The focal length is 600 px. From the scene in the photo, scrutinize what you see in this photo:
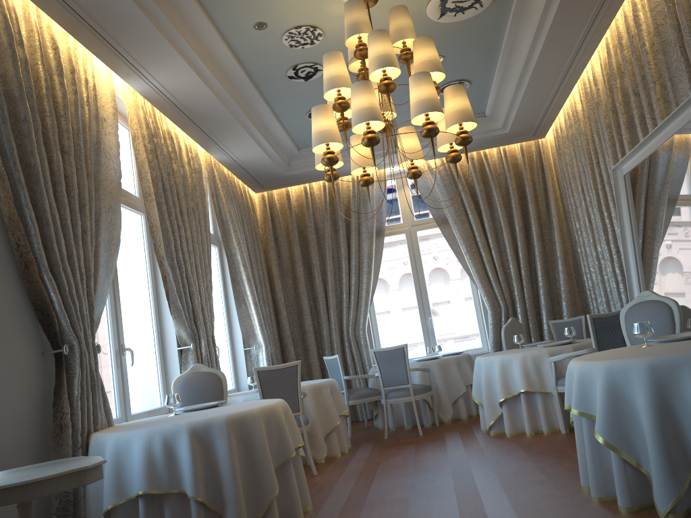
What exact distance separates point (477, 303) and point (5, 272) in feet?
24.8

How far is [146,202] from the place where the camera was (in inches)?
247

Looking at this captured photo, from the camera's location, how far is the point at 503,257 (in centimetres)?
979

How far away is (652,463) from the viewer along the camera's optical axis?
10.4ft

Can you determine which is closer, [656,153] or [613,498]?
[613,498]

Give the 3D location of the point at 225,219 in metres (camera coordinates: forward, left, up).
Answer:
(8.64, 1.74, 0.57)

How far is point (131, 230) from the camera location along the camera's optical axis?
6.81 metres

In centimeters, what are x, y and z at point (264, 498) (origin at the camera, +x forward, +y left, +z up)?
(398, 54, -159)

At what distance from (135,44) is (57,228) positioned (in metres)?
1.93

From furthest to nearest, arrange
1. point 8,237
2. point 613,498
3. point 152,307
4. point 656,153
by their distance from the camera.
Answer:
point 152,307, point 656,153, point 8,237, point 613,498

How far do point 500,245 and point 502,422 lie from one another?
13.1ft

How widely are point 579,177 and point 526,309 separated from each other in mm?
2197

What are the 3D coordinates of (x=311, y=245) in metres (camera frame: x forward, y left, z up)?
(10.11, 0.58, 0.22)

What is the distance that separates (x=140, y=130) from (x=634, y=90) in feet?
17.2

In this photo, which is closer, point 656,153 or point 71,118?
point 71,118

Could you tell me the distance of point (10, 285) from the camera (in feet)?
13.3

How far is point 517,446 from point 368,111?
342cm

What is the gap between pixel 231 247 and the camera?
8.69 meters

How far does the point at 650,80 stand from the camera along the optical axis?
578cm

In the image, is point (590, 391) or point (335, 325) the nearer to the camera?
point (590, 391)

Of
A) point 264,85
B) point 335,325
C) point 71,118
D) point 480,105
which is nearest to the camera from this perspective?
point 71,118

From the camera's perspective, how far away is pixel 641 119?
20.3 ft

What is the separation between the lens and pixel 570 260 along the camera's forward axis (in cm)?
974
